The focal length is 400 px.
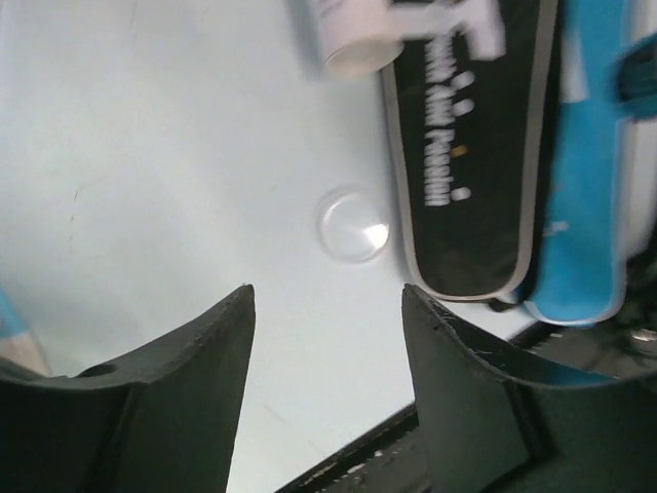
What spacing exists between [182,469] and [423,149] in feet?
1.085

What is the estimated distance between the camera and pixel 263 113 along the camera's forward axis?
35.6 centimetres

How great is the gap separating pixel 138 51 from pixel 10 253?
0.641ft

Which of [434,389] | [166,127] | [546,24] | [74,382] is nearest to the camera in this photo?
[74,382]

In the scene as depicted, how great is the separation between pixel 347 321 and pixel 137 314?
181 mm

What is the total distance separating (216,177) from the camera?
0.348 m

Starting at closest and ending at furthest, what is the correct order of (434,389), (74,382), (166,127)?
1. (74,382)
2. (434,389)
3. (166,127)

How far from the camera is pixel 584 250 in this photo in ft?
1.273

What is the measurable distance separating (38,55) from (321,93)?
234mm

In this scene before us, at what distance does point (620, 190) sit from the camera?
1.306ft

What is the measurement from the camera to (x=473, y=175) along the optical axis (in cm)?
35.8

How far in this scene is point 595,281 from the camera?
386 mm

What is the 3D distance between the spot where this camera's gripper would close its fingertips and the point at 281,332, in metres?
0.218

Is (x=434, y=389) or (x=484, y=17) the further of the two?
(x=484, y=17)

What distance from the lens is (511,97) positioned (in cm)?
36.3

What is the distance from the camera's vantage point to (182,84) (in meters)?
0.344

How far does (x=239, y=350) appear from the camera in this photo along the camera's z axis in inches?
4.97

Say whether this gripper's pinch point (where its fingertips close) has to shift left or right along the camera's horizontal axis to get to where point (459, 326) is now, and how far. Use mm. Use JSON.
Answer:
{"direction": "right", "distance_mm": 35}

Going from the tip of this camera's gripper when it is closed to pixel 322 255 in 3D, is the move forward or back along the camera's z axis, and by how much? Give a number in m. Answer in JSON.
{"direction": "forward", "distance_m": 0.214}

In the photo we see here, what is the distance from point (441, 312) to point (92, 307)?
1.024 feet

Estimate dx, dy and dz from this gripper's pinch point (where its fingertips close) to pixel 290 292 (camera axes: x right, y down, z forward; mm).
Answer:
(-36, 20, 208)

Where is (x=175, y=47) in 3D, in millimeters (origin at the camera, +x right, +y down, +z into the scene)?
(-136, -174, 343)

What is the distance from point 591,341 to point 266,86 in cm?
40.6

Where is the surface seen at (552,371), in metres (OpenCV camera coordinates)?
(0.041, 0.023, 0.074)

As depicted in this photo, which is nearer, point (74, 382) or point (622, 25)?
point (74, 382)

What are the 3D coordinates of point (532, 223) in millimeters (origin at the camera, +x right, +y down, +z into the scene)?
(178, -23, 356)
